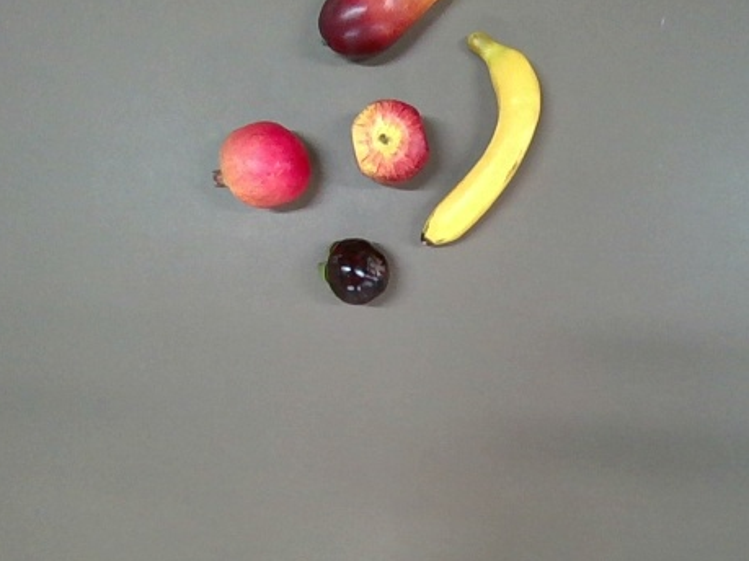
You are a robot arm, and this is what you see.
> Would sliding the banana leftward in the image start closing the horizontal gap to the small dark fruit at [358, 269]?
yes
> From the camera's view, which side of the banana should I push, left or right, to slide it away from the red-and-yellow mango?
left
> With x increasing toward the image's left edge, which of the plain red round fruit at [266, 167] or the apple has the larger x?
the plain red round fruit
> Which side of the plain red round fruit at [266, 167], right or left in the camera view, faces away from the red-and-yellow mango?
left
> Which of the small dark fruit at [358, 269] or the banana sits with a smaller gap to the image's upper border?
the banana
